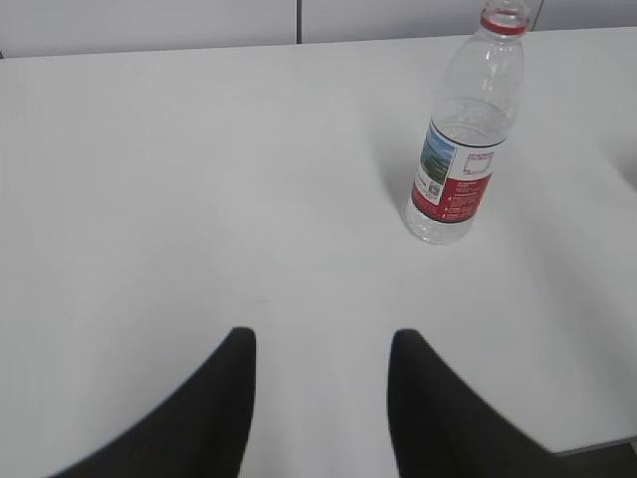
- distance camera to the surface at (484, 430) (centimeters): 7.7
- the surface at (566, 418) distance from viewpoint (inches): 13.9
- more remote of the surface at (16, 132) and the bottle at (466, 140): surface at (16, 132)
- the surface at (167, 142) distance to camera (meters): 0.541
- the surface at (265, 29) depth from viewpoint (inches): 27.6
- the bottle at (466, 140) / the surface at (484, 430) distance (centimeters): 31.3
